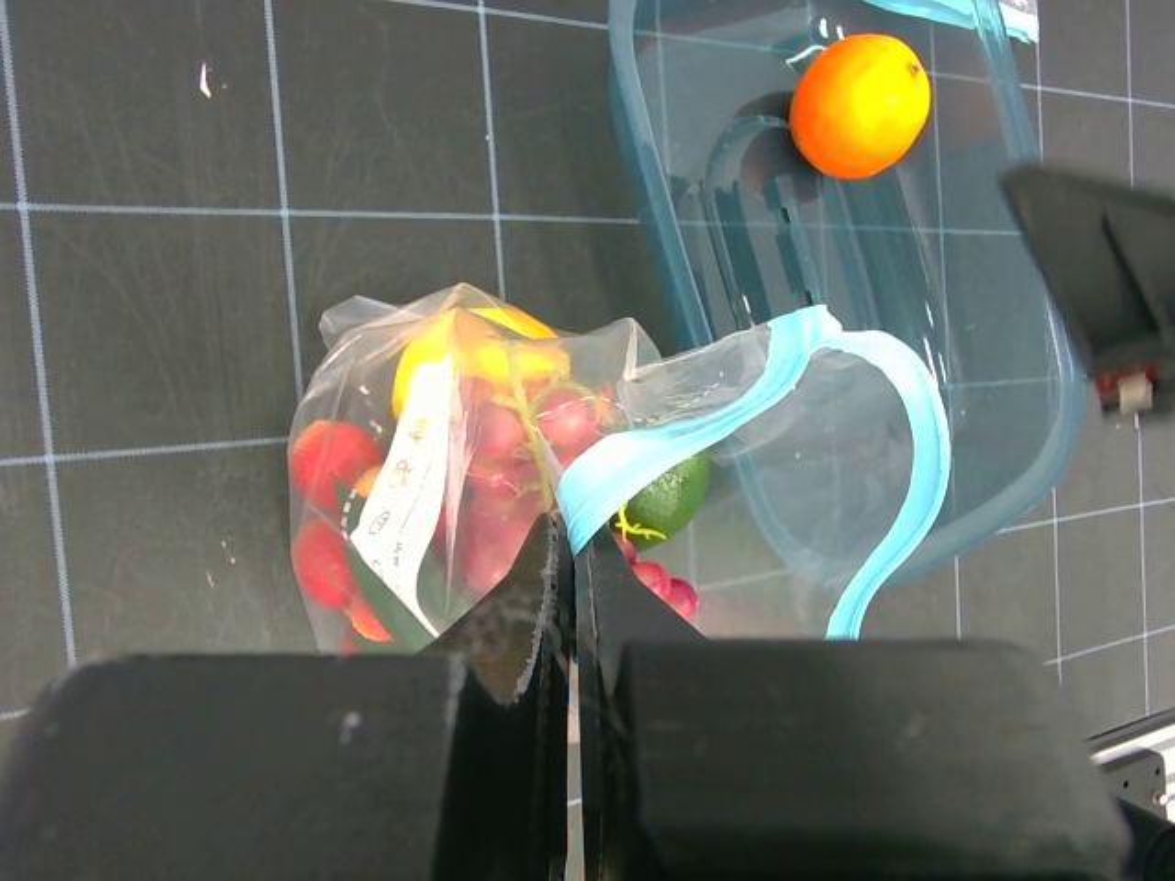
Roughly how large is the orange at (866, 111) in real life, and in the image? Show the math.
True span ≈ 7.2 cm
Edge pixels: (815, 60), (906, 151)
Span in the image = √((906 − 815)² + (151 − 60)²) = 129 px
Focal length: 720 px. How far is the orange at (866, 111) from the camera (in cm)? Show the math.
Depth = focal length × true span ÷ span in the image = 720 × 7.2 ÷ 129 = 40.2 cm
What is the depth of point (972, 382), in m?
0.511
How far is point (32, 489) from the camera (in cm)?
30.7
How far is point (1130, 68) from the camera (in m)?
0.567
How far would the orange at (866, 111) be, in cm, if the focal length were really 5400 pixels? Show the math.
Depth = focal length × true span ÷ span in the image = 5400 × 7.2 ÷ 129 = 301.4 cm
